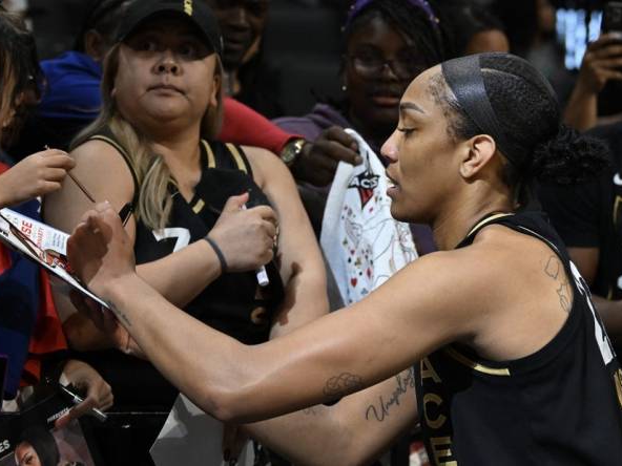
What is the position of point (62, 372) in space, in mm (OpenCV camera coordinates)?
(-634, 355, 6900)

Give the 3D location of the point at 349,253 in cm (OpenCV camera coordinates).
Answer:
(12, 6, 819)

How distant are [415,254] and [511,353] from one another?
7.84ft

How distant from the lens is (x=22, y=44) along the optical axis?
301 inches

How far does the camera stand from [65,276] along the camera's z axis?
19.3 feet

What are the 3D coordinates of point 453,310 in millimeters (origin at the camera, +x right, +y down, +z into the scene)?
(295, 160, 5601)

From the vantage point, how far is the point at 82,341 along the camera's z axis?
22.7 feet

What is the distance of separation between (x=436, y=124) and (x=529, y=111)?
21 centimetres

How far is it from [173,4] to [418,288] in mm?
2142

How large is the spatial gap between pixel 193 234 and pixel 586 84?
12.5 feet

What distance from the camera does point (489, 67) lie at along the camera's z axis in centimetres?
616

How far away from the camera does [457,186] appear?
20.3 feet

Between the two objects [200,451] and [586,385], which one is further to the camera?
[200,451]

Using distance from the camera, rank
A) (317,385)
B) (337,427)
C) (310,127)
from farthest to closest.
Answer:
(310,127) → (337,427) → (317,385)

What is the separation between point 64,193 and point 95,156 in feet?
0.53

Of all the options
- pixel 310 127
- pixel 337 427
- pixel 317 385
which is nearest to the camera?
pixel 317 385

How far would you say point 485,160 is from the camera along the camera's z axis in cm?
608

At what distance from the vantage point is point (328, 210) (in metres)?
8.32

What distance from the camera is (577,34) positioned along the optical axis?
13.7 m

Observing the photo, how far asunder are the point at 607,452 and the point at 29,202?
2105 millimetres

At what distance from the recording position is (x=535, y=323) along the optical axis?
5.75 m

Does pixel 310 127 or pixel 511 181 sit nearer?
pixel 511 181

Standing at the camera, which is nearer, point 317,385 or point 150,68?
point 317,385
